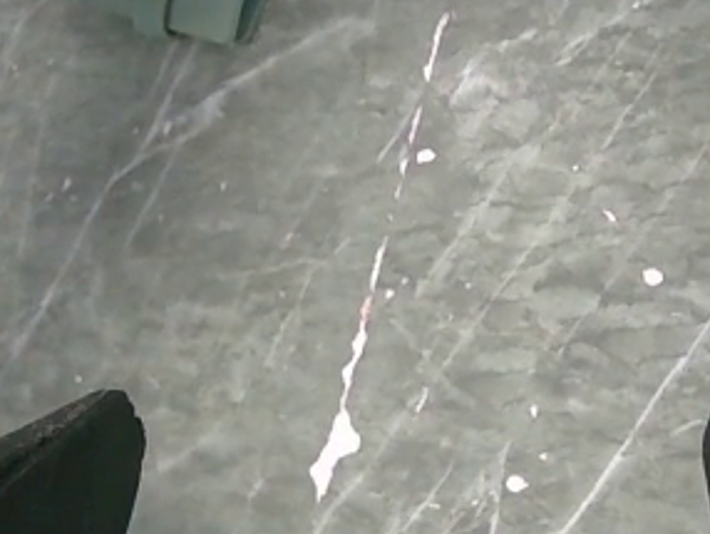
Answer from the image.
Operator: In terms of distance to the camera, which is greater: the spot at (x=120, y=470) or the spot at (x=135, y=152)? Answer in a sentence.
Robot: I'd go with the spot at (x=135, y=152).
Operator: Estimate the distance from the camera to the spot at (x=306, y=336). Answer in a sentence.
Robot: I'd estimate 43.1 centimeters.
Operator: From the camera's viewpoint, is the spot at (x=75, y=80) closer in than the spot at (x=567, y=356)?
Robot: no
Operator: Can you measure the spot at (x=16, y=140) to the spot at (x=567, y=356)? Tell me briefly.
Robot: About 33.2 centimeters, straight-line.
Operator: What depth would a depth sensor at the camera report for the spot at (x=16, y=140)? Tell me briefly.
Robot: Around 54.6 centimeters.
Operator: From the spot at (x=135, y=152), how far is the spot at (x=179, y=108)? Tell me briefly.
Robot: Somewhere around 3.3 centimeters.
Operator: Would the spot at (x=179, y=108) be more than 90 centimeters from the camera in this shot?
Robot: no
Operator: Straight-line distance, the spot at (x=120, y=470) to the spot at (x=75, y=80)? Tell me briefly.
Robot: 42.0 centimeters
